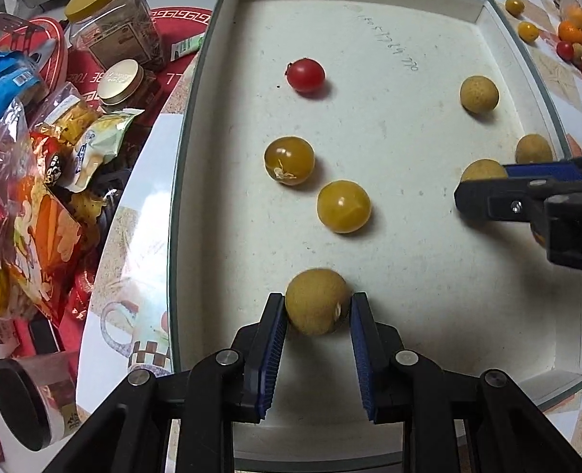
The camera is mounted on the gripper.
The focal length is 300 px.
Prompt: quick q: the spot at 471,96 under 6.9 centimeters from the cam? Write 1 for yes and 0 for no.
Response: 0

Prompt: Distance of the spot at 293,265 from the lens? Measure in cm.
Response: I'd say 13.3 centimeters.

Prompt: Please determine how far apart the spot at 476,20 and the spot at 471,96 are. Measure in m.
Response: ~0.120 meters

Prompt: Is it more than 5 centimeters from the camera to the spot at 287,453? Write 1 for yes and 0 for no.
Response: 1

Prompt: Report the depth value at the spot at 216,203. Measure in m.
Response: Roughly 0.140 meters.

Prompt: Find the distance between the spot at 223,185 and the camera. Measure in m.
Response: Estimated at 0.142 meters.

